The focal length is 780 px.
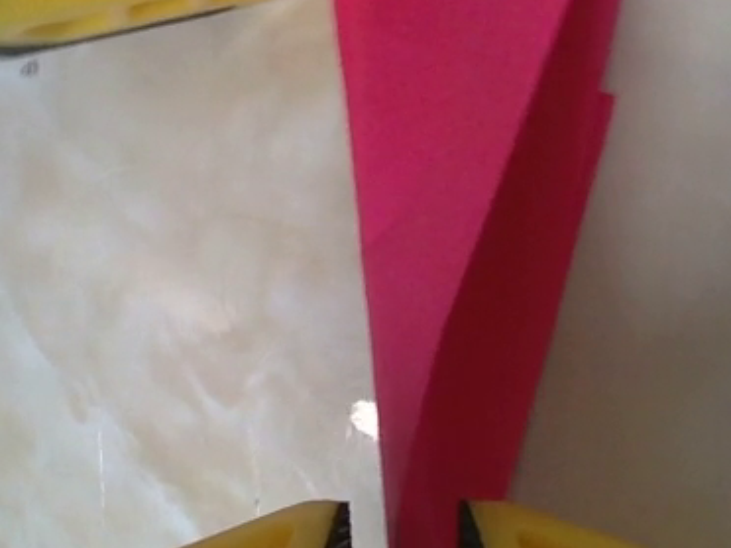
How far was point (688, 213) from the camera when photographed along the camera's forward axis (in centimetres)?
8.9

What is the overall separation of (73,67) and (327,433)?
0.08m

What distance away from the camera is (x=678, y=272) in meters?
0.09

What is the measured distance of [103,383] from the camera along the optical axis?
14.6 centimetres

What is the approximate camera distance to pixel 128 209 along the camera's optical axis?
14.0 centimetres

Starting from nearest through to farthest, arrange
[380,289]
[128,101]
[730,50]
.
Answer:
1. [730,50]
2. [380,289]
3. [128,101]

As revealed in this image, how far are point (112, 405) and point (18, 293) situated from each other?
3.4 centimetres

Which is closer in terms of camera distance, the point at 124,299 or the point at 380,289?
the point at 380,289

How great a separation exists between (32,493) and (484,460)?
0.339 feet

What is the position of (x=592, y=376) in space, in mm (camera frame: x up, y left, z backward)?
(-13, -28, -96)

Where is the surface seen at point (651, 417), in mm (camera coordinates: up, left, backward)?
(-17, -35, -92)

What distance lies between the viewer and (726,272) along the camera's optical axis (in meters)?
0.09

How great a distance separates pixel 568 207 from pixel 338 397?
46 mm

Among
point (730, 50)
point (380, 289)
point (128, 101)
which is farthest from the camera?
point (128, 101)

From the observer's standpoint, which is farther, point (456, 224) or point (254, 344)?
point (254, 344)

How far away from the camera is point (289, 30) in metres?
0.12

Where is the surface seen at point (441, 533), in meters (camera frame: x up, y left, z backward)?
(-0.034, -0.010, -0.103)

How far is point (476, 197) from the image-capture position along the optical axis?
3.88 inches

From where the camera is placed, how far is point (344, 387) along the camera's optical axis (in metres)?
0.12

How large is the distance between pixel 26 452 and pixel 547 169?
12.2 centimetres

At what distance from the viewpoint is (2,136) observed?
0.16 m

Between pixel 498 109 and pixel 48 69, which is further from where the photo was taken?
pixel 48 69

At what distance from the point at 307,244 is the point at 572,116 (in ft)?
0.15
